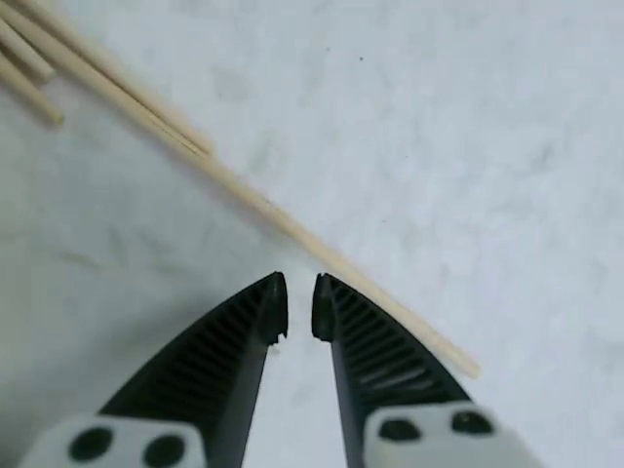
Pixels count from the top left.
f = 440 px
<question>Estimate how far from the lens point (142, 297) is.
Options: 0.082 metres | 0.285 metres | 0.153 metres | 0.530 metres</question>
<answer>0.153 metres</answer>
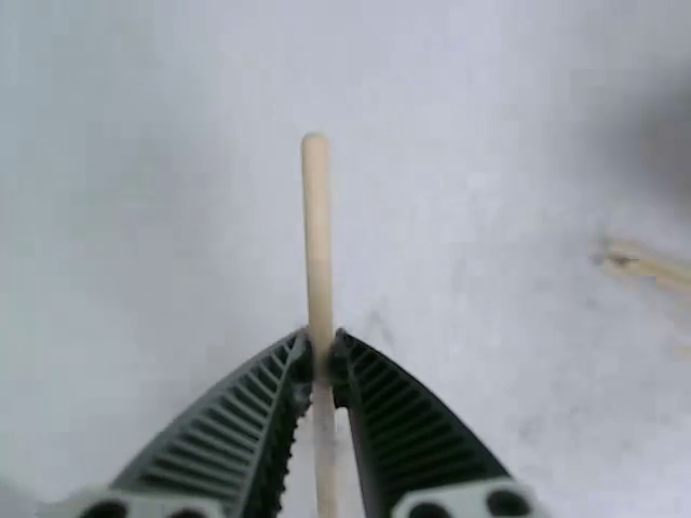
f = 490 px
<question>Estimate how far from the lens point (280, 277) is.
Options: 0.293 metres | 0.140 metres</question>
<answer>0.293 metres</answer>
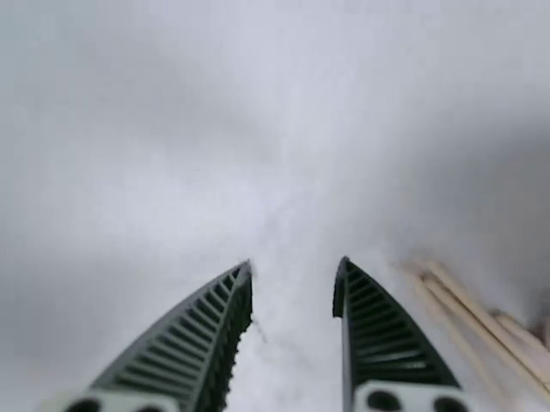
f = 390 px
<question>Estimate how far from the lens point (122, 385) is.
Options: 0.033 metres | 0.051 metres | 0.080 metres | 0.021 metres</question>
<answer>0.080 metres</answer>
